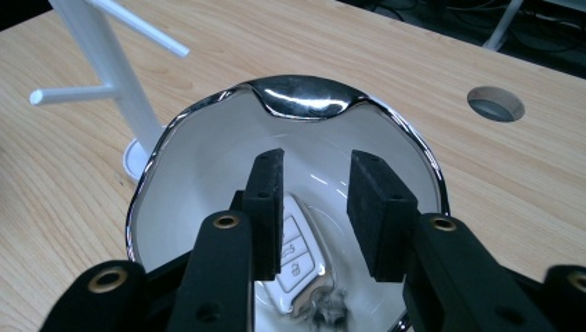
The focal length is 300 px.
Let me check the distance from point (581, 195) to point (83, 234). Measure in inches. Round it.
Estimated: 14 in.
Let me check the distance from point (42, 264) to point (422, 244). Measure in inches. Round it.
Estimated: 10 in.
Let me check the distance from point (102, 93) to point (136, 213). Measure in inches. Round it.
Estimated: 3 in.
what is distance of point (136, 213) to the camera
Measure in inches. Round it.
Somewhere near 5 in.
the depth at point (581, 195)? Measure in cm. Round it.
Somewhere near 22 cm.
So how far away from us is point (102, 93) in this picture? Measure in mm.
Point (102, 93) sits about 171 mm away.
